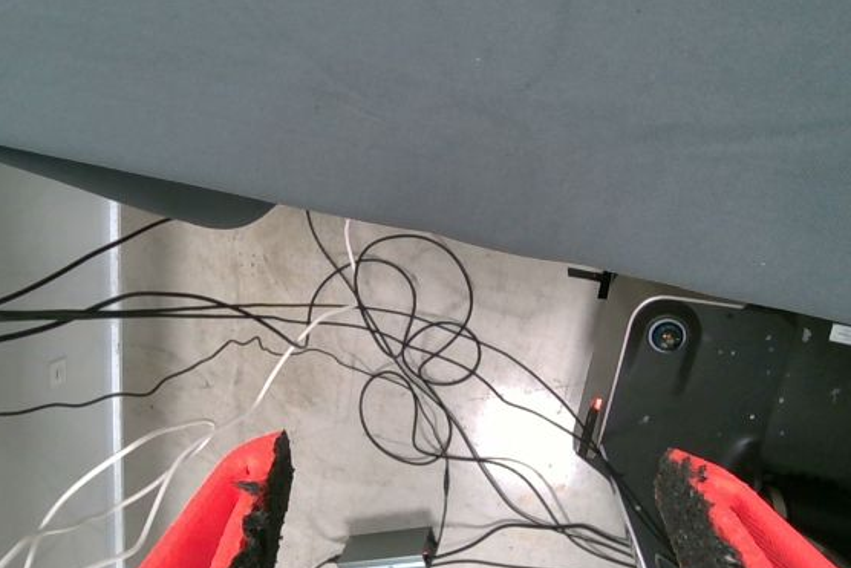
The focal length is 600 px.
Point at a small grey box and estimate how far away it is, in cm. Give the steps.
Pixel: (401, 551)
Edge pixels: (339, 557), (435, 548)
Apparent size = √((435 - 339)² + (557 - 548)²) = 96 px
Real size ≈ 22.9 cm
Distance = focal length · real size / apparent size = 600 · 22.9 / 96 = 143.1 cm
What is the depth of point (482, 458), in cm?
132.3
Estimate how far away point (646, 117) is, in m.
0.222
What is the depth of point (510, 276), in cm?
118.6
